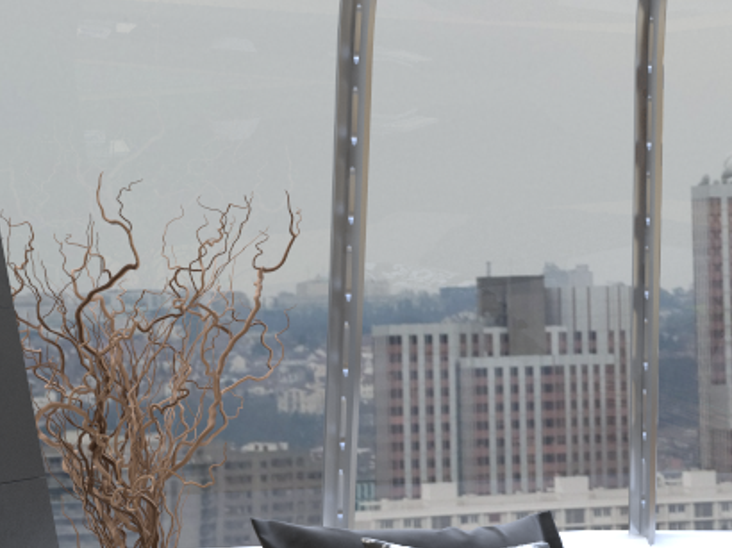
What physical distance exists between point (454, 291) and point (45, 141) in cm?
164

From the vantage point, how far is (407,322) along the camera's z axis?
622 cm

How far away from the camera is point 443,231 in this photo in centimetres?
616

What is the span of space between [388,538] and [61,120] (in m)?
2.10

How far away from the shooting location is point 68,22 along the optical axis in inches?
226

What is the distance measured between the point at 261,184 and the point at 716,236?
5.91 feet

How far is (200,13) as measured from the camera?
19.1ft

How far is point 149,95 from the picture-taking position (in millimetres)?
5851

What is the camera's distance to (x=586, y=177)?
621 centimetres

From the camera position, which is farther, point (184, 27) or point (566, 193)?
point (566, 193)

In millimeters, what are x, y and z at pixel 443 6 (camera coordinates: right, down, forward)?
(293, -999, 5945)

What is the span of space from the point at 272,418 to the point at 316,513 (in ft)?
1.45

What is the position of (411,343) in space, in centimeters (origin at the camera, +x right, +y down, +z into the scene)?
(18, 27, 624)

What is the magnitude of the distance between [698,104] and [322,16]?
4.92 feet

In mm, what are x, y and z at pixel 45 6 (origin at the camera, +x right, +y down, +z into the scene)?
(-1117, -937, 5715)

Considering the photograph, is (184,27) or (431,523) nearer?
(184,27)

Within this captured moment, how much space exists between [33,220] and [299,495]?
148 cm

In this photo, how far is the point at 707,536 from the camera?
6358mm

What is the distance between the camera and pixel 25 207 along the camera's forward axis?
587 cm

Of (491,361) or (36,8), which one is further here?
(491,361)

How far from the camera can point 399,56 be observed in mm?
5978
